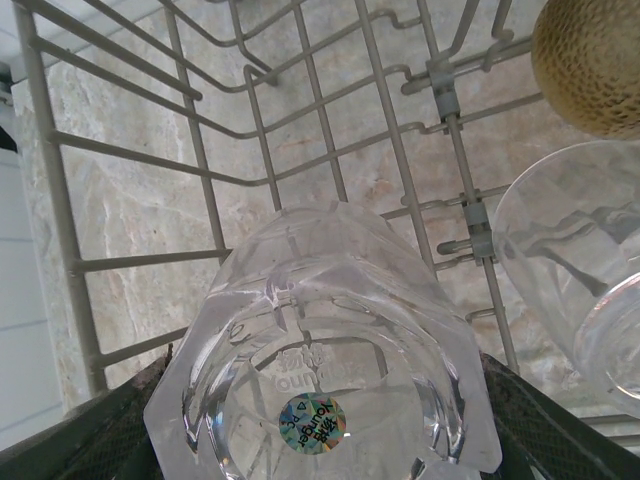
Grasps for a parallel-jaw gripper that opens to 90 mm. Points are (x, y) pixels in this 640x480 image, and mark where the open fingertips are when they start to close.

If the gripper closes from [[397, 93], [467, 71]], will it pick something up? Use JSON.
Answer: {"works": false, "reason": "slips"}

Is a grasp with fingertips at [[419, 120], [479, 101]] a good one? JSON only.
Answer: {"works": true}

